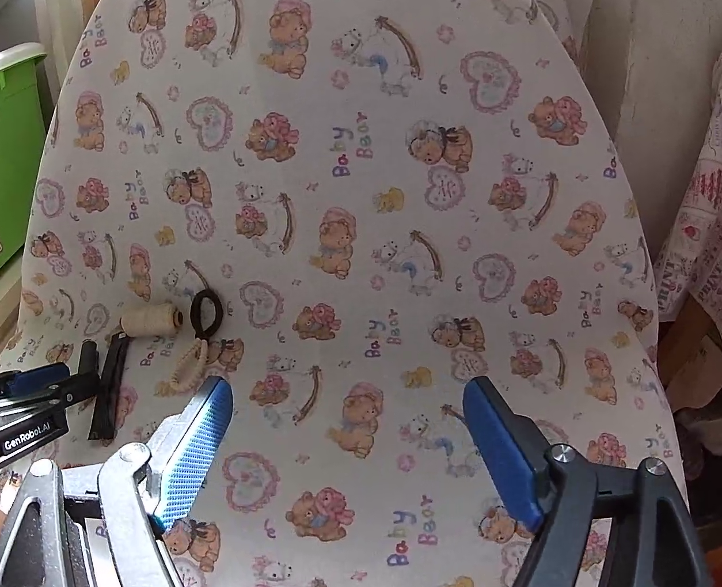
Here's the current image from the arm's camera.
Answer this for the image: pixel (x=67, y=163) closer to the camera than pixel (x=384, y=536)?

Nope

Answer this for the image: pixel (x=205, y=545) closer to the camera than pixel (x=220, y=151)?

Yep

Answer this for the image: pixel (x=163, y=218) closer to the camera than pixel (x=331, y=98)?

Nope

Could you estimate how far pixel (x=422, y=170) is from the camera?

It's roughly 19.9 centimeters from the lens.

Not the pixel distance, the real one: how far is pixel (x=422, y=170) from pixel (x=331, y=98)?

Looks like 6.8 centimeters.

